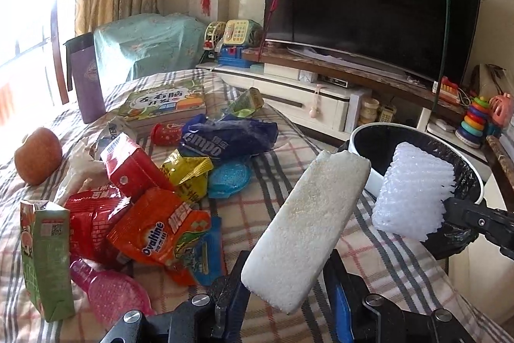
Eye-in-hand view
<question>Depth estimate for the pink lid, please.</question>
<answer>0.126 meters.</answer>
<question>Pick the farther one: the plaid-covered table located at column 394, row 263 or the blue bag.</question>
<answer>The blue bag.</answer>
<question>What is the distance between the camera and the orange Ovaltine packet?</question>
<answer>0.144 meters.</answer>
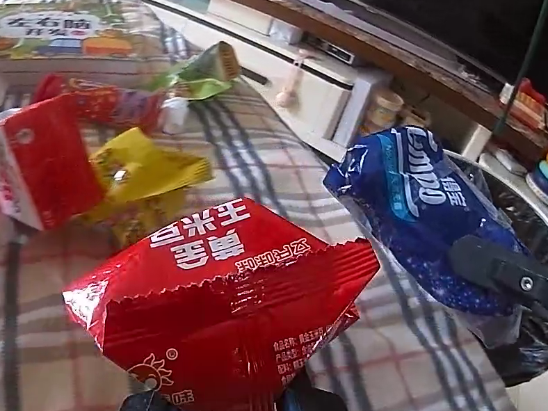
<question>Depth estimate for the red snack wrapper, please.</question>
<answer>0.091 meters.</answer>
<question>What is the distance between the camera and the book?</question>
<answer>0.329 meters.</answer>
